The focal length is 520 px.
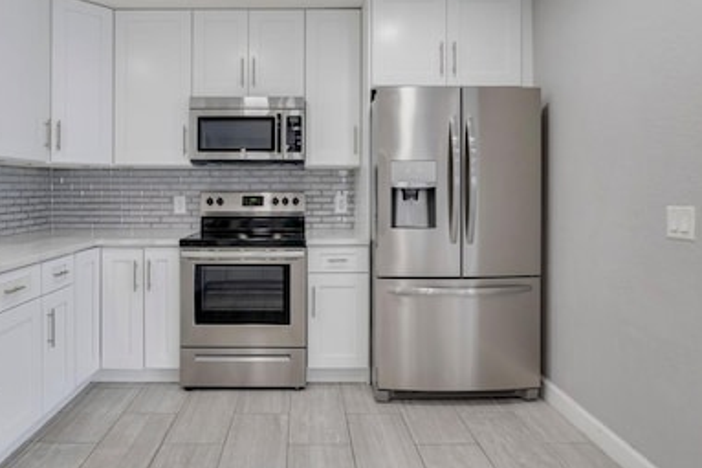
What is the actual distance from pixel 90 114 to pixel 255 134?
1.11 meters

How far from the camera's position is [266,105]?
10.9 feet

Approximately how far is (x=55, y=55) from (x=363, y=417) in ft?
9.38

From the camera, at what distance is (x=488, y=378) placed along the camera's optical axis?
10.2 feet

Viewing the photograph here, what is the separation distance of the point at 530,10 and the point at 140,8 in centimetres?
255

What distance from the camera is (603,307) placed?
2602 millimetres

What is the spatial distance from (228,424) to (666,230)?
2.22m

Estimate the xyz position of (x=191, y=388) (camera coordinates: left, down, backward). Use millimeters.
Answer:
(985, 935, -3195)

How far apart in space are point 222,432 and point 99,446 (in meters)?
0.58

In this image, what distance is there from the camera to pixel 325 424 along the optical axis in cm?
281

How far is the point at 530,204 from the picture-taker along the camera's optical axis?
3.06 m

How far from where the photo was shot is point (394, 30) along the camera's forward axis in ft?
10.4

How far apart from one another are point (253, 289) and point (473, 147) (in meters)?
1.54

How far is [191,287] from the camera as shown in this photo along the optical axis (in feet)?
10.3

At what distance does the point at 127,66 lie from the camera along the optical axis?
11.1 feet

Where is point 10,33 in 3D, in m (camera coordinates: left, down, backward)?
(1.84, -1.08, -2.62)

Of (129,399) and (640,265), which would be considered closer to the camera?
(640,265)

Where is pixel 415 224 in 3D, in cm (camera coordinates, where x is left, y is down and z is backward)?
(-36, -6, -305)

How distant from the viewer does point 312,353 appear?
3.31 m

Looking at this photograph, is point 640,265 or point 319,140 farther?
point 319,140

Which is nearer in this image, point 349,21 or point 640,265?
point 640,265
